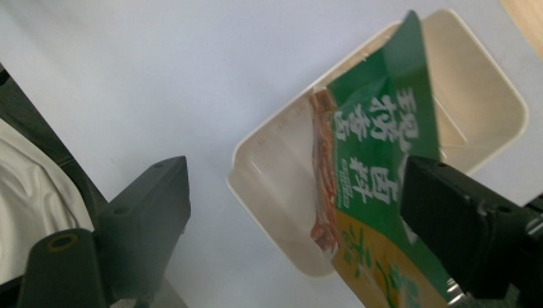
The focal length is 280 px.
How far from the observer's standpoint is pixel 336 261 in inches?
9.35

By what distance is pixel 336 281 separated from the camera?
1.081ft

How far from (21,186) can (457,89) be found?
58.0cm

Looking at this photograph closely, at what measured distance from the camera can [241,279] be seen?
335 millimetres

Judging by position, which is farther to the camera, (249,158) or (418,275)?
(249,158)

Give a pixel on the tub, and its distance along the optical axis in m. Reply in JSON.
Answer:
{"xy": [487, 96], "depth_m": 0.245}

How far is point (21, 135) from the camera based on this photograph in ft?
1.43

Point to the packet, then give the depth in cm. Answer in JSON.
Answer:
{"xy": [377, 154], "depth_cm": 15.6}

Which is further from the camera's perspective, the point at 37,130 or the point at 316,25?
the point at 37,130

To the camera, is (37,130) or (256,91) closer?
(256,91)

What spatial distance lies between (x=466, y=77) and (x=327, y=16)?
15.4 cm

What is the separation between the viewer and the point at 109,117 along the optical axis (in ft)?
1.08

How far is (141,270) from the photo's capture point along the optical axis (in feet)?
0.22

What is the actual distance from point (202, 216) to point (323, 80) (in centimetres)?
20.6

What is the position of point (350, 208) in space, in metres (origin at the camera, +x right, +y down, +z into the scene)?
(0.057, 0.039, 0.199)

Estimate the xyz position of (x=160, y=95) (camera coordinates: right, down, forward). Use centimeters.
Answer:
(-12.9, -6.8, 32.5)

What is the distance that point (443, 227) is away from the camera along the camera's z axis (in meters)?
0.08

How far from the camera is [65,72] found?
0.33m

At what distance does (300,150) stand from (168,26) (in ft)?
0.68
